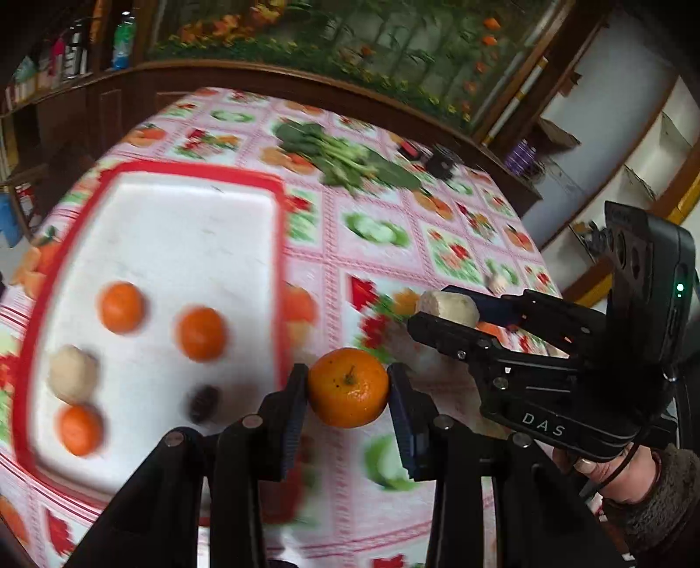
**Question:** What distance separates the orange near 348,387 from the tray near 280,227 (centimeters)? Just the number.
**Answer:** 16.8

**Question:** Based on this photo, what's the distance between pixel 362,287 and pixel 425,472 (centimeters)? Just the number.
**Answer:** 19.9

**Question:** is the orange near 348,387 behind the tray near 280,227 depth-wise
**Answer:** no

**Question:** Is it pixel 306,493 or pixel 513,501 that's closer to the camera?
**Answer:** pixel 513,501

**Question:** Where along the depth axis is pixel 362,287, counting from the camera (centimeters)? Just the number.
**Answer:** 25.5

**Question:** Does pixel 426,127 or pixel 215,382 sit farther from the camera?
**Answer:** pixel 426,127

